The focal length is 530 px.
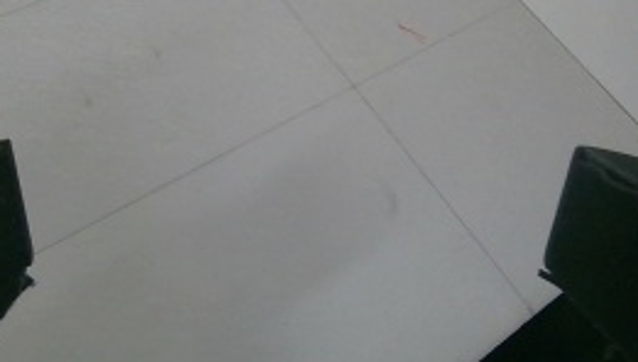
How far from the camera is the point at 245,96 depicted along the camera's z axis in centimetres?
20.4

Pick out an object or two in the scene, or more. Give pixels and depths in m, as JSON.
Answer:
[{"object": "paper", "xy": [614, 28], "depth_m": 0.271}]

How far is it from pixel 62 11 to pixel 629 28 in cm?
25.6

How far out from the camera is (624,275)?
0.254 ft

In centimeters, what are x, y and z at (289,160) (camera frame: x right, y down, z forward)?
(-1.1, -0.8, 19.7)

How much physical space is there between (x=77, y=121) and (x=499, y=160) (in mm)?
163

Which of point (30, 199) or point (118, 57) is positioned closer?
point (30, 199)

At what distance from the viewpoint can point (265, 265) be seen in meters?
0.18

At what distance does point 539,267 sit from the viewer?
204mm

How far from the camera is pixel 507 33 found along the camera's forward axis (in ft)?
0.83

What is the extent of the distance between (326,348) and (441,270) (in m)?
0.05

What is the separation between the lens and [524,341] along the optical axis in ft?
0.64

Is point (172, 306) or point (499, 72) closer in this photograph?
point (172, 306)

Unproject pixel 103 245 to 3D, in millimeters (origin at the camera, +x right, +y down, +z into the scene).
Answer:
(-70, 21, 166)

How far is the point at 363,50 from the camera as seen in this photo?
0.23 meters

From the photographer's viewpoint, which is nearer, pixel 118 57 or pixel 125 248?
pixel 125 248

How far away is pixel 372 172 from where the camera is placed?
0.670 ft
